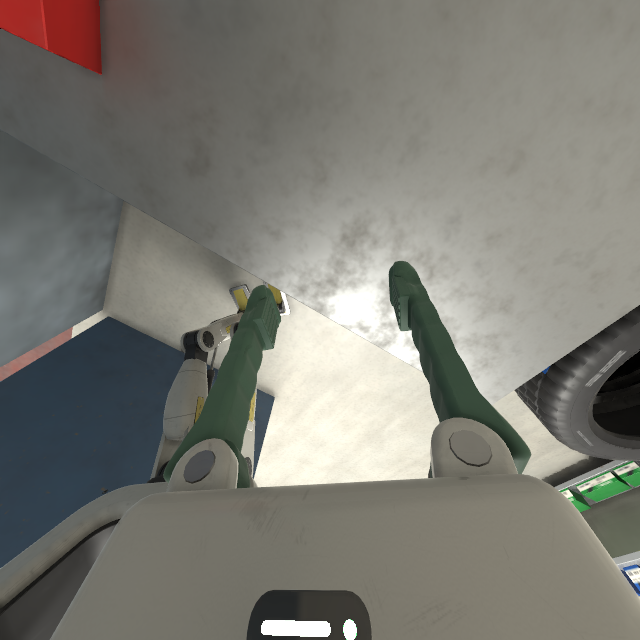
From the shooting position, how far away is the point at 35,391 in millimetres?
1048

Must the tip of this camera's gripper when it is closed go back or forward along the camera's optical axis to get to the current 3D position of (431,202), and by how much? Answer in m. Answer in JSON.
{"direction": "forward", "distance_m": 0.191}

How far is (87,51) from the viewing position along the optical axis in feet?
0.935

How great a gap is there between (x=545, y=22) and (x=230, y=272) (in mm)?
1304

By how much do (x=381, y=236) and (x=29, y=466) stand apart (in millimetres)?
1428

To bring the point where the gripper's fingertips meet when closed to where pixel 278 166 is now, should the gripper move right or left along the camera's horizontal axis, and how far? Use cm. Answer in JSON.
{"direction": "left", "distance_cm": 6.8}

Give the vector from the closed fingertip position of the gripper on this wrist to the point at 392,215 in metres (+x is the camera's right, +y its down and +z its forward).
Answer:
(0.104, -0.145, 0.202)

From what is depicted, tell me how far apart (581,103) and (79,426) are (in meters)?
1.715

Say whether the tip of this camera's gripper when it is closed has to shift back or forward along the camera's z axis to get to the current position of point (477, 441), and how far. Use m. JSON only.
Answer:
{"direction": "back", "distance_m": 0.113}

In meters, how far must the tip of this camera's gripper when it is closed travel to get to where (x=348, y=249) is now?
0.254

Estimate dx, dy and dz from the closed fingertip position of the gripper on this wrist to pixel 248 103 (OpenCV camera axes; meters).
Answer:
(-0.102, -0.266, 0.143)

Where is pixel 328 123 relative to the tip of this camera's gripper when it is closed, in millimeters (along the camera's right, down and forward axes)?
(3, -245, 150)

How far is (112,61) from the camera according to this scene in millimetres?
304

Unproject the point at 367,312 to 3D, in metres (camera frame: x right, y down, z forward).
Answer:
(0.090, -0.014, 0.463)

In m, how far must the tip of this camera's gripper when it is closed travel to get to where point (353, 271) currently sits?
0.263

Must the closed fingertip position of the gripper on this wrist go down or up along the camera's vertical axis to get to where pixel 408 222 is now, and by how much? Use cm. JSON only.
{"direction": "up", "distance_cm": 13.5}

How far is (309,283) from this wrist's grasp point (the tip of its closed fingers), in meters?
0.269

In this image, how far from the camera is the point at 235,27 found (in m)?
0.285

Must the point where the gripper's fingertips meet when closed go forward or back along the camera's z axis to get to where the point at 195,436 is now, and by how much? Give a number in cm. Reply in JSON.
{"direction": "back", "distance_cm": 9.0}

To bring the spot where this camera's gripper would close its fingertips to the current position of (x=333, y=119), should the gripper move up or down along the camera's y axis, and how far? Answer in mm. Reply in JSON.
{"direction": "up", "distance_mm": 248}
